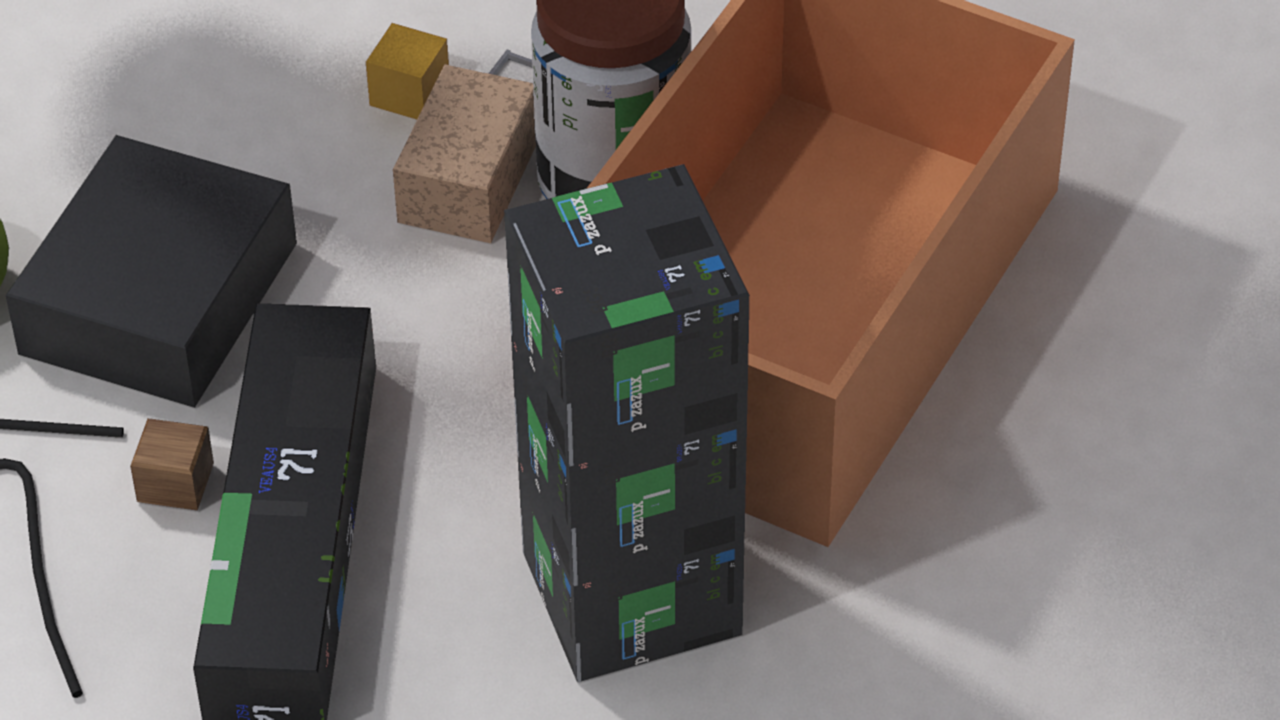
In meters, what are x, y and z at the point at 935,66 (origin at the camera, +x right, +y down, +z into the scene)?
(0.123, -0.123, 1.487)

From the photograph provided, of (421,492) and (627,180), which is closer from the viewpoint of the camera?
(627,180)

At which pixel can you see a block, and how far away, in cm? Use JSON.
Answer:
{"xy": [172, 464], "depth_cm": 138.3}

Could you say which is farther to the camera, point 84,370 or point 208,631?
point 84,370

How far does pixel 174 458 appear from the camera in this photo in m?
1.385

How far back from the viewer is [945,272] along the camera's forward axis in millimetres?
1394

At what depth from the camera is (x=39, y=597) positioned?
4.486ft

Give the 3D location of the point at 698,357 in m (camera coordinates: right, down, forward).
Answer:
(0.020, -0.001, 1.226)

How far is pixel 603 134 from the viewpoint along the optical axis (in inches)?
57.05

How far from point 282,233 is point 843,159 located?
0.241 m

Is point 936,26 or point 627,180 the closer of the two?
point 627,180

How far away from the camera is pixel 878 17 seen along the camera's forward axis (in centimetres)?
148.4

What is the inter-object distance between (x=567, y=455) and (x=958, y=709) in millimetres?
196

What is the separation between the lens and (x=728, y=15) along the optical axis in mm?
1455

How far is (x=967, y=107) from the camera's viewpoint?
1.495m

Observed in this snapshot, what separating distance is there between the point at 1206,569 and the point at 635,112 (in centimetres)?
29.3

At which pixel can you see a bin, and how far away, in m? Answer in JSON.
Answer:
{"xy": [848, 205], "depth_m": 1.502}

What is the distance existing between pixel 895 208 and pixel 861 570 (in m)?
0.192

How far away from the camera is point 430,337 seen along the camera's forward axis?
1.458 metres
